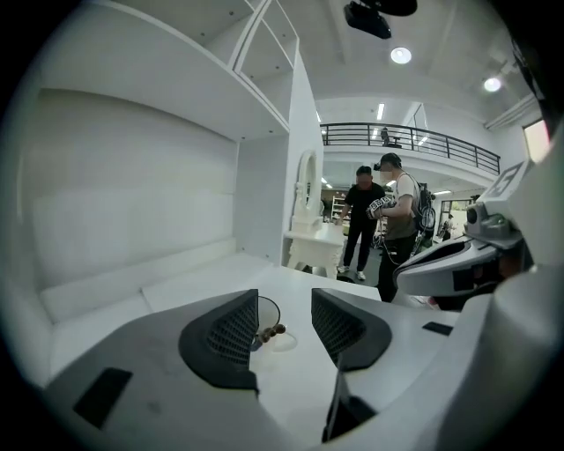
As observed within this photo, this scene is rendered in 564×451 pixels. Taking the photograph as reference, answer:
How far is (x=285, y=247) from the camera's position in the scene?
109.1 cm

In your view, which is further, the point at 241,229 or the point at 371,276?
the point at 371,276

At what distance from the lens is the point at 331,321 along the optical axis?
0.209 ft

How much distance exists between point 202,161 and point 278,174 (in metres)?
0.271

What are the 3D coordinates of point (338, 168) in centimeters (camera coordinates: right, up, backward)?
(185.6, 190.6, -407.6)

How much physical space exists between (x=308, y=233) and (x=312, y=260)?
0.214m

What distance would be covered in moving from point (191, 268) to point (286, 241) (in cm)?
77.2

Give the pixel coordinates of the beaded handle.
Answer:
(269,332)

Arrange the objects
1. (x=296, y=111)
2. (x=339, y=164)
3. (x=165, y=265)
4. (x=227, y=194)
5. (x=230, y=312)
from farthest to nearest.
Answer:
(x=339, y=164)
(x=296, y=111)
(x=227, y=194)
(x=165, y=265)
(x=230, y=312)

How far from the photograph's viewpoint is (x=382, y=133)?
294.5cm

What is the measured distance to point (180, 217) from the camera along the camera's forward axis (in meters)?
0.357

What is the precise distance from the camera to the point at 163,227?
31.3cm

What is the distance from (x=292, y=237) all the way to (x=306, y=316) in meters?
0.768

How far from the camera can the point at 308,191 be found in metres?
1.573

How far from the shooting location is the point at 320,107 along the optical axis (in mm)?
3637

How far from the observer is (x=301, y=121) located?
1.046 metres

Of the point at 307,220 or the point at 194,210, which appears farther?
the point at 307,220

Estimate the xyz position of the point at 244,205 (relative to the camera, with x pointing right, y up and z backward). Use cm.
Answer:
(-16.0, 8.1, -53.2)
